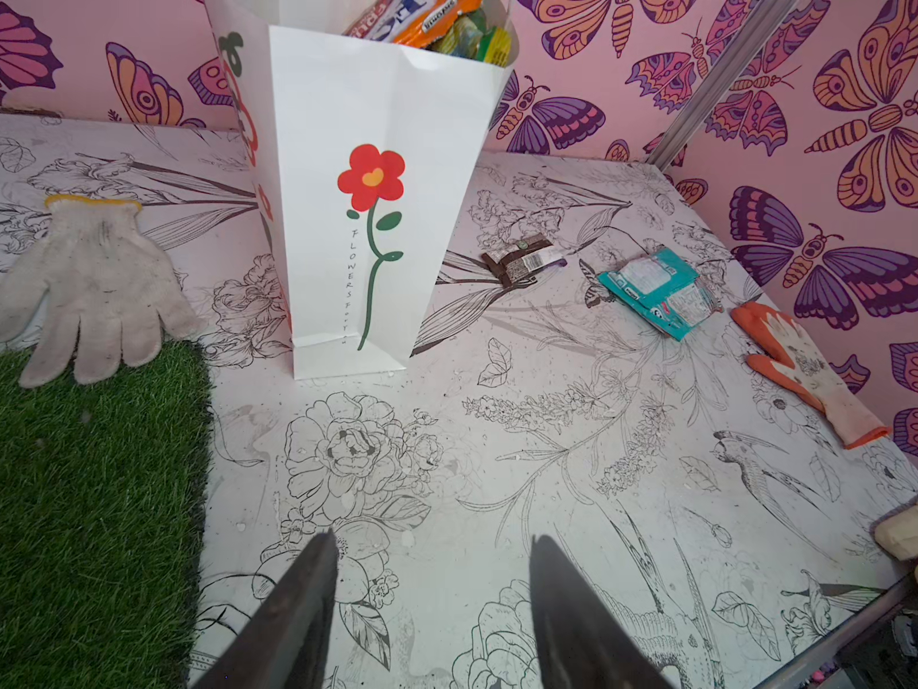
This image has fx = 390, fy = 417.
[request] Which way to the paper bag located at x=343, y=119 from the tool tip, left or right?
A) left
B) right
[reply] A
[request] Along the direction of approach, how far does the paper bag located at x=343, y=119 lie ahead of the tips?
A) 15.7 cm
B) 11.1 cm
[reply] A
